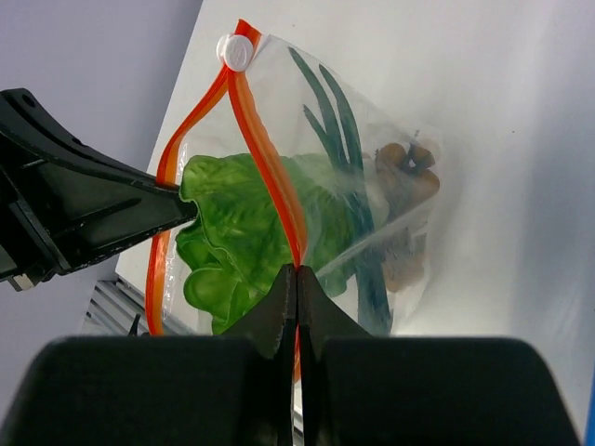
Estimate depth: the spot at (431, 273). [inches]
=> I'd estimate 15.6 inches.
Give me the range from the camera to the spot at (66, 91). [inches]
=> About 24.5 inches.
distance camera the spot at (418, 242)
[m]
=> Roughly 0.405 metres.
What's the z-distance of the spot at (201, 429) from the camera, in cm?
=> Depth: 2.9 centimetres.
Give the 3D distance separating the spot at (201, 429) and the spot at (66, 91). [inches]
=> I'd say 29.8 inches.
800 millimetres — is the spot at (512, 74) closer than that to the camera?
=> Yes.
